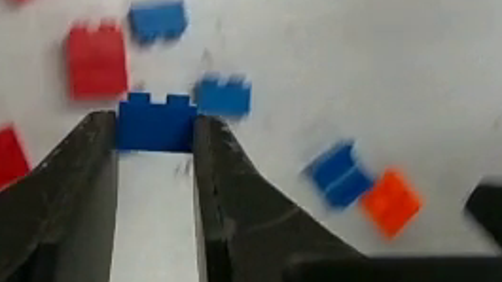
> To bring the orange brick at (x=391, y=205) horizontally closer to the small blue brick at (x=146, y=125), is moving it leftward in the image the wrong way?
no
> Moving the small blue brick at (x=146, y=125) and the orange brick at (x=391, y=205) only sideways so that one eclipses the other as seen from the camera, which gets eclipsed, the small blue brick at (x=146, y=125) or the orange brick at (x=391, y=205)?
the orange brick
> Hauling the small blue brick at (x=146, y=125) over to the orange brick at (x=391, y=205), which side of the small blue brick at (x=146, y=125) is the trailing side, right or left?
left
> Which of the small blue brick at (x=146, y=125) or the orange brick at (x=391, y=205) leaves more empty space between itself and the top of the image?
the orange brick
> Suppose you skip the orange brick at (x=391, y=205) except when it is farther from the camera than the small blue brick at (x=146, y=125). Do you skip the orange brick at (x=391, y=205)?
no
